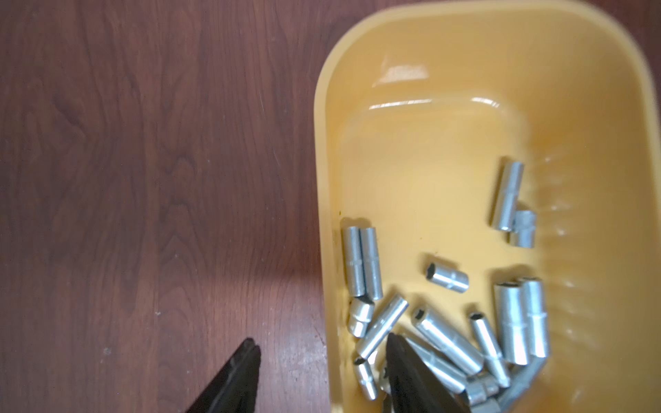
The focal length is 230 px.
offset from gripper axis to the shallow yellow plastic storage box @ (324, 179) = Left 0.1cm, up 4.9cm.
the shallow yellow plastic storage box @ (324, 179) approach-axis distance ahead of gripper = 4.4cm.
